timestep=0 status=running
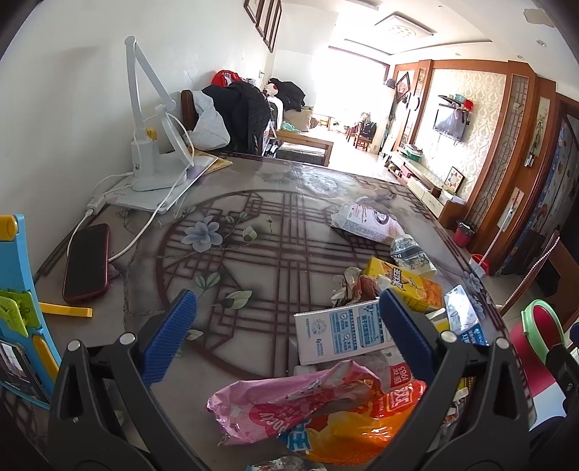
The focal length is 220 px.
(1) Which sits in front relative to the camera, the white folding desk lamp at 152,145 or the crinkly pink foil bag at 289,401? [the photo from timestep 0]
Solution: the crinkly pink foil bag
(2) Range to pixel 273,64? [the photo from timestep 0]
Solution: 280.6 centimetres
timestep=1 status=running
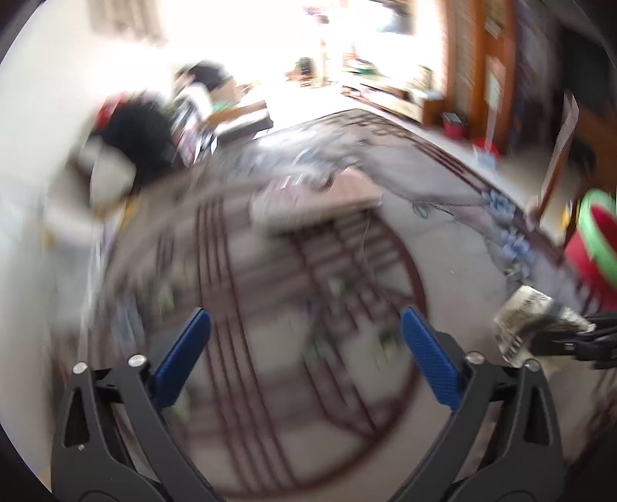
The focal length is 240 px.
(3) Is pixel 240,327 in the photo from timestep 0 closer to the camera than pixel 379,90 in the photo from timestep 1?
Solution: yes
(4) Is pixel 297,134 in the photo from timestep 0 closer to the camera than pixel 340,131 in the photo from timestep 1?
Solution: no
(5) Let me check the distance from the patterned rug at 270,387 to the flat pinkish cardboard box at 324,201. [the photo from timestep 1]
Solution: 20.3 centimetres
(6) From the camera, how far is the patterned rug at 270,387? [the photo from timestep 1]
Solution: 17.9 centimetres
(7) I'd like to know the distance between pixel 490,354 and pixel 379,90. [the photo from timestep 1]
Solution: 320.0 centimetres
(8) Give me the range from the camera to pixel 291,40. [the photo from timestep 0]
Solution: 253.1 centimetres
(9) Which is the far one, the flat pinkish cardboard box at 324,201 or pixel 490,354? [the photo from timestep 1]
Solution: the flat pinkish cardboard box at 324,201
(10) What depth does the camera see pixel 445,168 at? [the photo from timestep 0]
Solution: 259.3 centimetres
